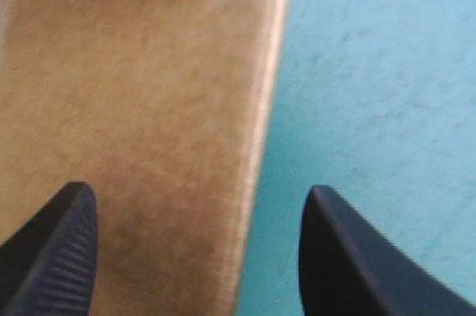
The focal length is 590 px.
Operator: What translation, sideways and vertical only, points the jaws at the box at (6, 55) (centimeters)? A rough figure will do.
Robot: 7 centimeters left, 0 centimeters up
Operator: The box at (6, 55): how far in front of the fingers, along the direction the hand points (centimeters)? A rough figure will do.
Robot: approximately 10 centimeters
